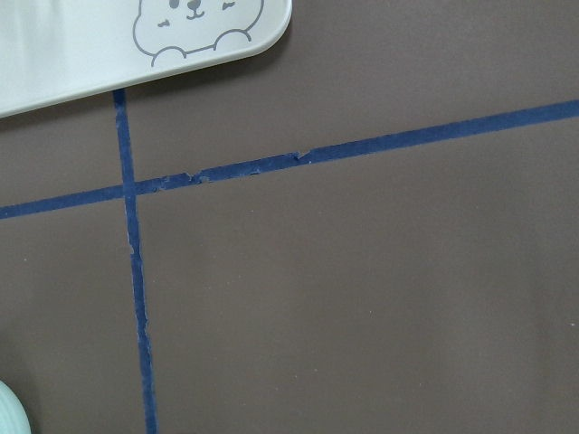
[request] If I'm looking through this camera, how far away is the point at (x=232, y=216) in centimetres? No need to be exact. Tell me briefly.
[reply] That's 29 cm.
[request] Give me the range from the camera to the point at (x=396, y=400). Report lengths in centimetres. No need to be exact. Tell me briefly.
[reply] It's roughly 26 cm from the lens.
[request] Distance of the point at (x=460, y=290) from camera < 18 cm? Write 1 for yes and 0 for no.
[reply] 0
